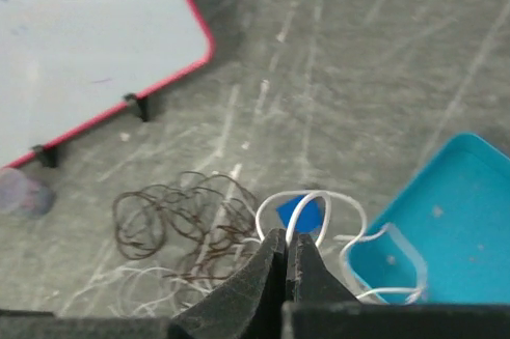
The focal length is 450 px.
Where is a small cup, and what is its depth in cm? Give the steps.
Position in the image: (18, 194)
Endpoints: (10, 212), (28, 178)
Apparent span = sqrt((28 - 10)^2 + (212 - 178)^2) = 38 px
Physical span ≈ 4.9 cm
Depth = focal length * physical span / apparent span = 450 * 4.9 / 38 = 58.0 cm
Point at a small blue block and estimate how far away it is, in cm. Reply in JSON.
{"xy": [305, 222], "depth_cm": 50.0}
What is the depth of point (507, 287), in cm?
44.7
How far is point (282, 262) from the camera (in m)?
0.112
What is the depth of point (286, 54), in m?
0.589
